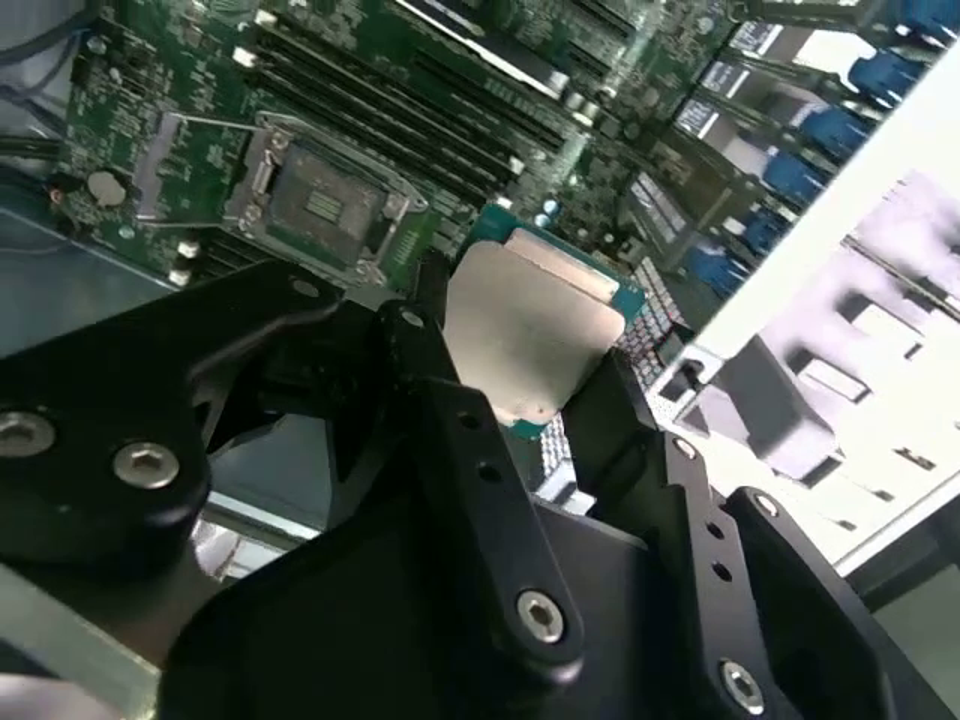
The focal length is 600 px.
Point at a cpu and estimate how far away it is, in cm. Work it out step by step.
Pixel: (533, 338)
Edge pixels: (451, 280), (591, 370)
Size in the image = sqrt((591 - 451)^2 + (370 - 280)^2) = 166 px
True size: about 4.2 cm
Distance from the camera = focal length * true size / size in the image = 600 * 4.2 / 166 = 15.2 cm
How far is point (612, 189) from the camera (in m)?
0.34
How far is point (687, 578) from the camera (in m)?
0.08
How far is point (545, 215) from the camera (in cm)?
33.7
